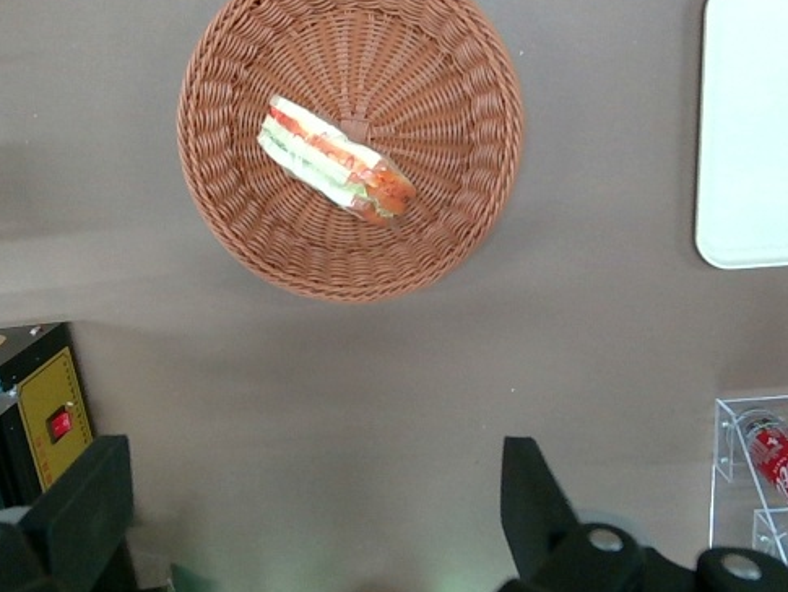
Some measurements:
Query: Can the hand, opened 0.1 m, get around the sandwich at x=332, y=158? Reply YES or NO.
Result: YES.
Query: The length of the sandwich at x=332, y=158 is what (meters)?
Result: 0.141 m.
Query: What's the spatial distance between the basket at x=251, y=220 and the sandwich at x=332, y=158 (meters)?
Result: 0.134 m.
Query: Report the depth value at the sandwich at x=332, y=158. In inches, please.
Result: 19.0 in.
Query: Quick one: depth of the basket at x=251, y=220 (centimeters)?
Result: 58.1 cm.
